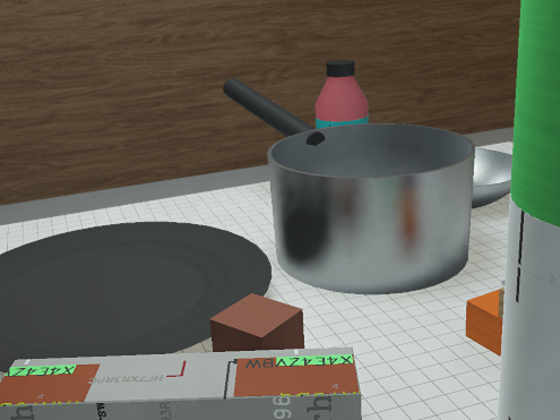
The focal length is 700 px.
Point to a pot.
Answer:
(369,213)

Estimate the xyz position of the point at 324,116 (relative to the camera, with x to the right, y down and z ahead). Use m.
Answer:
(0.046, -0.099, 0.740)

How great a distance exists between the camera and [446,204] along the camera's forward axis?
1.756ft

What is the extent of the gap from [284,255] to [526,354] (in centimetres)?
32.0

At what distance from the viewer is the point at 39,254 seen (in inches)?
24.68

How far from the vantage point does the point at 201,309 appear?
1.704 ft

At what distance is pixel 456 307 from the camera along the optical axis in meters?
0.52

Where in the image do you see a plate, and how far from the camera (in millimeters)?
[114, 290], 567 millimeters

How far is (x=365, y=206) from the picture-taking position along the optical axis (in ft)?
1.70

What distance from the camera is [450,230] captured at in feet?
1.79

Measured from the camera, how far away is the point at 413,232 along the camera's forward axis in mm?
530

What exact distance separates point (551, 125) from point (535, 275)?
2.27 inches

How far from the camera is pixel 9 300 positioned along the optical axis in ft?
1.82

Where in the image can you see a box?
(178, 408)

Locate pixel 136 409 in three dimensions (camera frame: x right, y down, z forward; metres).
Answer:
(-0.075, 0.104, 0.364)

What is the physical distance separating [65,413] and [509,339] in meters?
0.23
